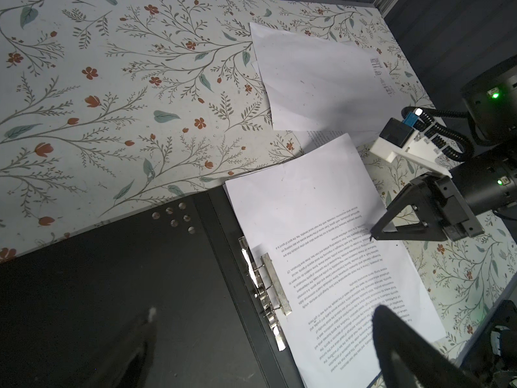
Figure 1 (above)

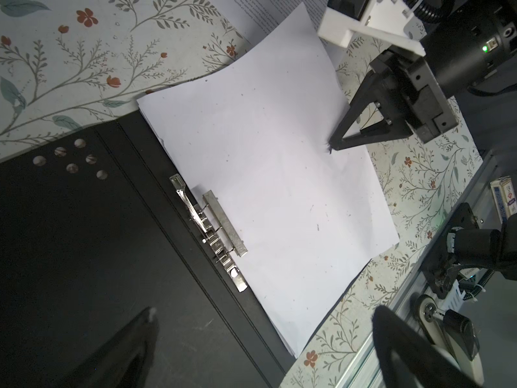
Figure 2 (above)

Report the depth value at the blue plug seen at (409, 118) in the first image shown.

Roughly 26.5cm.

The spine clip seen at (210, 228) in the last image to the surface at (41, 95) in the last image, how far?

It comes to 17.9cm.

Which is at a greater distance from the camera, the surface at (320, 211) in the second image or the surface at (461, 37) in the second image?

The surface at (320, 211) in the second image is deeper.

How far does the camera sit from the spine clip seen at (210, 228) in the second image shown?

I'd say 22.6cm.

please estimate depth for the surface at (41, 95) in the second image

Roughly 19.2cm from the viewpoint.

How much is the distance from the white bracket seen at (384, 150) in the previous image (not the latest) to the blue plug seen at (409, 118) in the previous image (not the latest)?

That's roughly 4.7cm.

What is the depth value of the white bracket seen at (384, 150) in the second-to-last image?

About 27.0cm.

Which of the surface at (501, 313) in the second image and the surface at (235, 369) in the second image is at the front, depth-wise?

That's the surface at (235, 369) in the second image.

